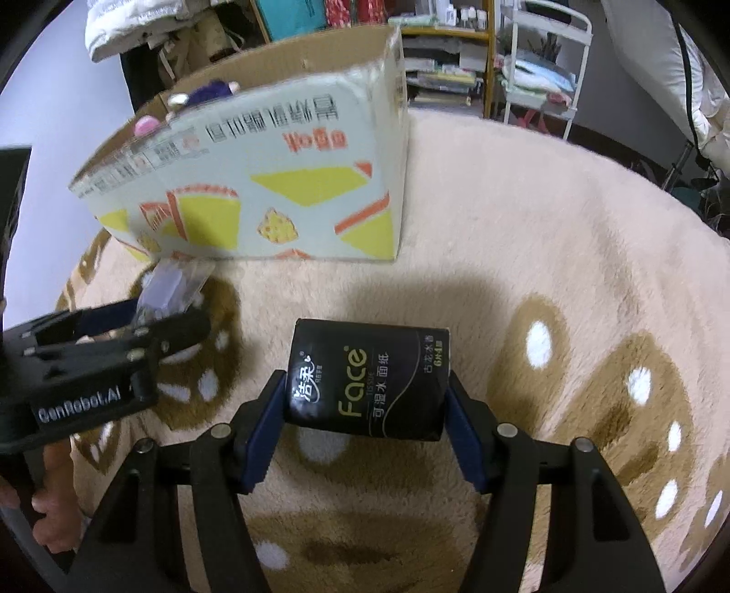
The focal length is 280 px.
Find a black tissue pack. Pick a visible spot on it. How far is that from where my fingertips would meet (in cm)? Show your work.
Where the fingertips would meet: at (366, 380), depth ≈ 12.9 cm
Black tissue pack: at (370, 374), depth ≈ 10.3 cm
Forward = object depth - fingertip depth = 10.3 - 12.9 = -2.6 cm
Right of the fingertips ≈ 0.1 cm
Down from the fingertips ≈ -1.0 cm
Straight-line distance = √(forward² + right² + down²) = √((-2.6)² + 0.1² + (-1.0)²) = 2.8 cm
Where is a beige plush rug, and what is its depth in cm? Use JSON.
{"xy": [548, 237], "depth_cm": 15.7}
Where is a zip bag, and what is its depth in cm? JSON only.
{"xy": [169, 288], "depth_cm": 14.2}
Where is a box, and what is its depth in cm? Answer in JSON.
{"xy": [274, 183], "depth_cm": 11.4}
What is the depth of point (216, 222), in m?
0.14
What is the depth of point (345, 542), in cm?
10.3
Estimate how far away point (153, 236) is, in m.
0.16
